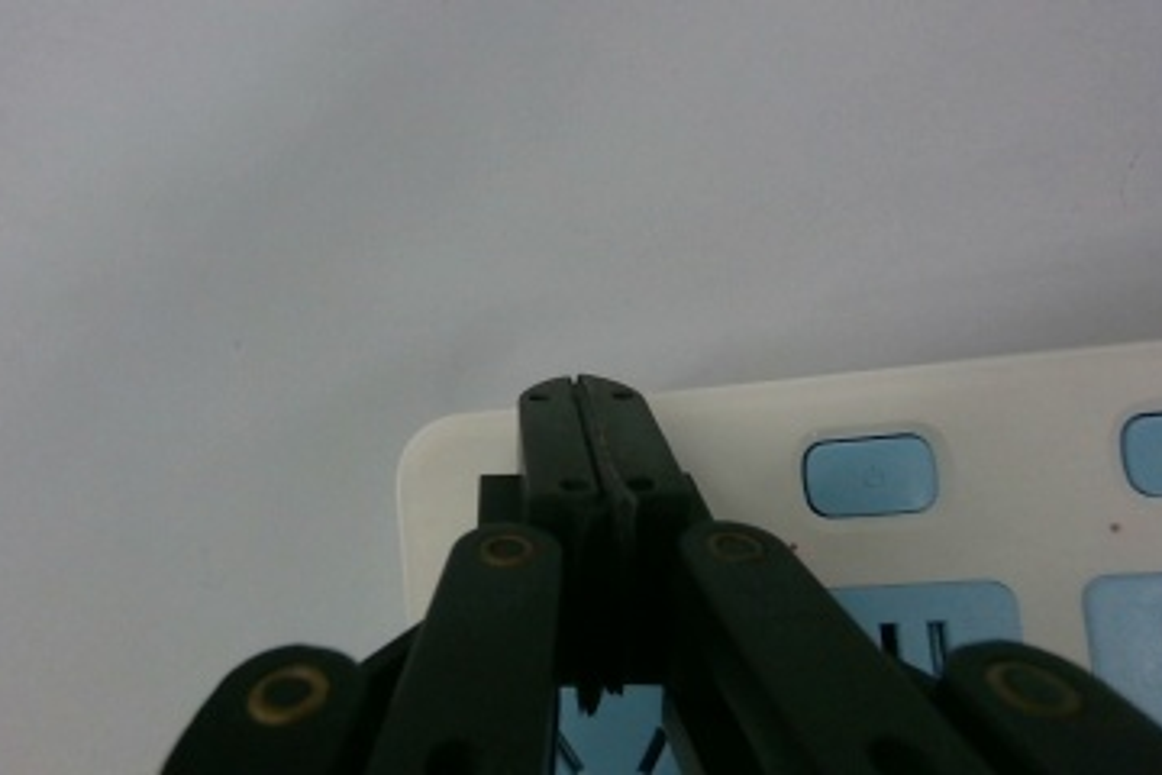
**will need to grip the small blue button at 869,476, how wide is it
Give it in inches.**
I'd estimate 0.4in.

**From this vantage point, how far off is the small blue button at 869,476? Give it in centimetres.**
I'd estimate 10.3cm.

